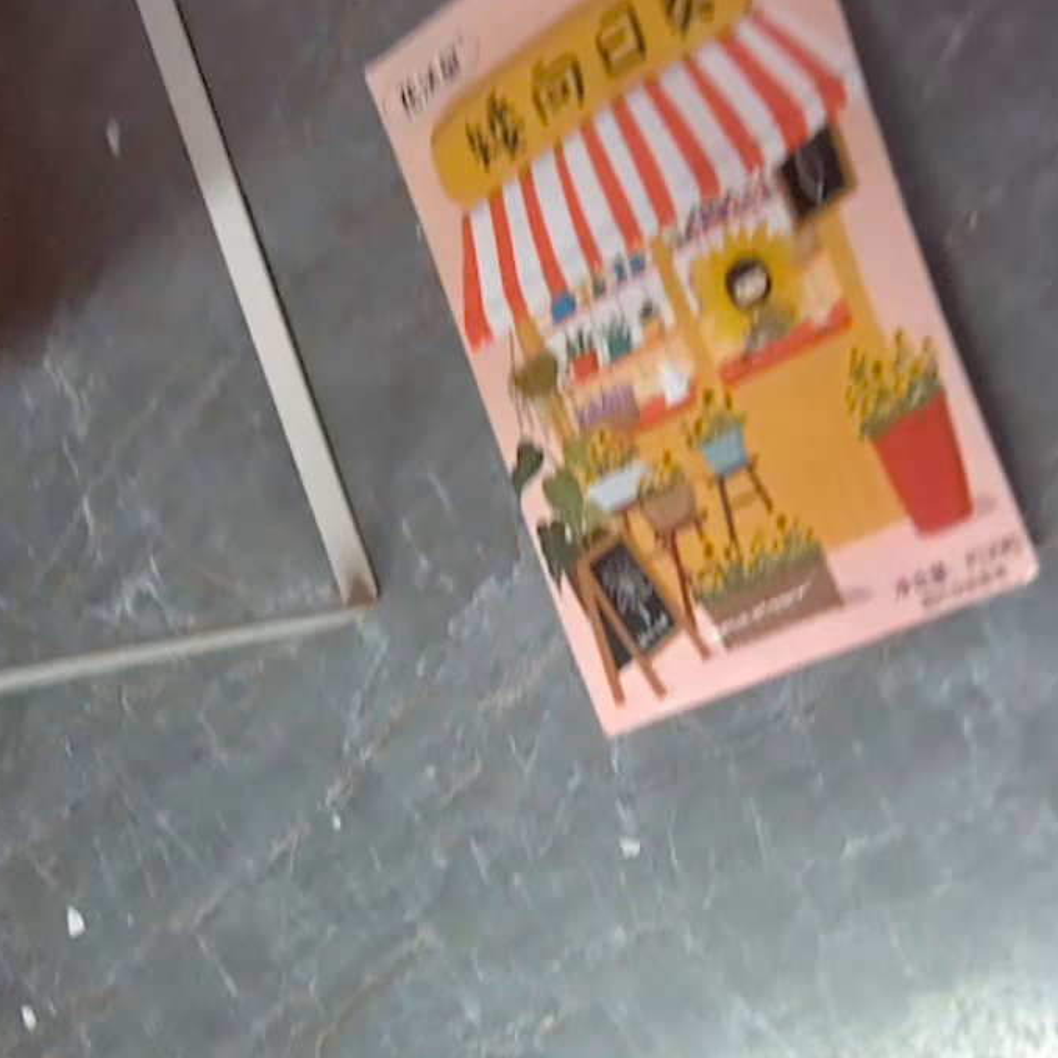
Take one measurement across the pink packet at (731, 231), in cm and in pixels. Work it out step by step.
Actual size: about 11.3 cm
Edge pixels: (456, 327), (894, 175)
Size in pixels = sqrt((894 - 456)^2 + (327 - 175)^2) = 464 px
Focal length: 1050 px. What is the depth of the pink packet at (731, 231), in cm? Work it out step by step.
Depth = focal length * actual size / size in pixels = 1050 * 11.3 / 464 = 25.6 cm
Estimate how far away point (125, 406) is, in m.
0.326
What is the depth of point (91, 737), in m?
0.353
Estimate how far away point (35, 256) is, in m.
0.333
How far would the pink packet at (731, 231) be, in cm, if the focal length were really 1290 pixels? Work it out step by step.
Depth = focal length * actual size / size in pixels = 1290 * 11.3 / 464 = 31.4 cm
